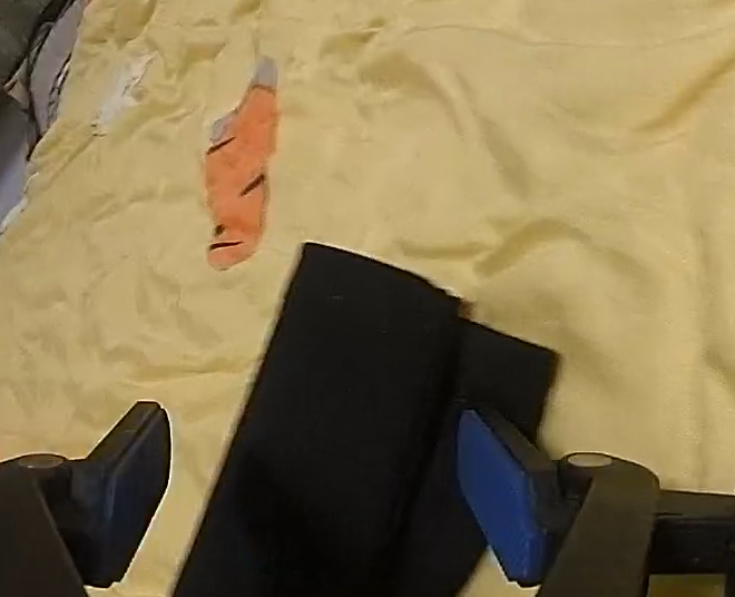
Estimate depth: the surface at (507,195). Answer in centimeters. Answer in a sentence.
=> The distance from the camera to the surface at (507,195) is 17.6 cm.
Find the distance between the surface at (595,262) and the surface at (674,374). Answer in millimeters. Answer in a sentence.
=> distance from the surface at (595,262) to the surface at (674,374) is roughly 30 mm
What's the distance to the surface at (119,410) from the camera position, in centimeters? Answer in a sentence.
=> Along the camera's viewing axis, the surface at (119,410) is 29.0 cm out.
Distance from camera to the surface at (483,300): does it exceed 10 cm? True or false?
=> True
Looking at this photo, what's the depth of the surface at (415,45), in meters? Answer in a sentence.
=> The surface at (415,45) has a depth from the camera of 0.229 m.
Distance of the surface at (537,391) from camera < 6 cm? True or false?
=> False
